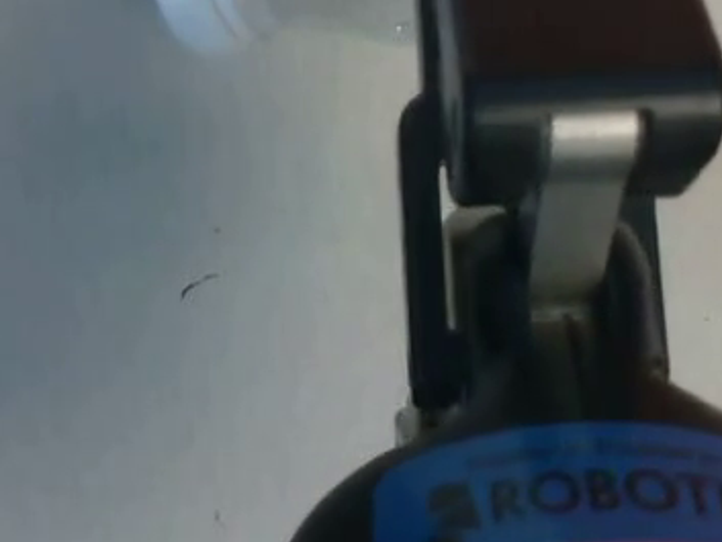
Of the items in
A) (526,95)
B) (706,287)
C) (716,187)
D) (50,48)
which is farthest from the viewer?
(706,287)

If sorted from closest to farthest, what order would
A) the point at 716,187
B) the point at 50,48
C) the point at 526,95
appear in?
the point at 526,95 < the point at 50,48 < the point at 716,187

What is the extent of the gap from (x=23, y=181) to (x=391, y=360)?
0.465ft

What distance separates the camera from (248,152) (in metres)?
0.373

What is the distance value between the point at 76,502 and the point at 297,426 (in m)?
0.096

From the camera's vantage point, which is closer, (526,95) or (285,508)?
(526,95)

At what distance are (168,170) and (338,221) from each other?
5.6 centimetres

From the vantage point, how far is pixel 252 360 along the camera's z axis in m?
0.434

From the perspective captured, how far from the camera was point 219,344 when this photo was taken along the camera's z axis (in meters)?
0.428

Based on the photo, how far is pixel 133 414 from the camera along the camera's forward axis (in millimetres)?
450

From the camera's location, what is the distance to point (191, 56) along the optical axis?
35.0 centimetres

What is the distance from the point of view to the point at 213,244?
39.7 centimetres

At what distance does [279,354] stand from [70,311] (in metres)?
0.073

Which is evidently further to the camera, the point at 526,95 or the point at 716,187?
the point at 716,187

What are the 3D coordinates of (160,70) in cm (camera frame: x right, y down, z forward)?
(-5.7, -5.7, 35.3)

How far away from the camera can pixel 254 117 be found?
1.197ft

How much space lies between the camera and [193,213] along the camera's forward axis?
1.275ft

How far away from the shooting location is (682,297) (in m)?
0.423

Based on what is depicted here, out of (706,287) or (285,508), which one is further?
(285,508)

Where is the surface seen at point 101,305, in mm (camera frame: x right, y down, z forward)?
(-87, 12, 413)

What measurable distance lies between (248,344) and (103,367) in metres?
0.052

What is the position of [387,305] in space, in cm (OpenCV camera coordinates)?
(0.9, 1.2, 41.9)

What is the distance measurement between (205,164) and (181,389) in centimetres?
10.1
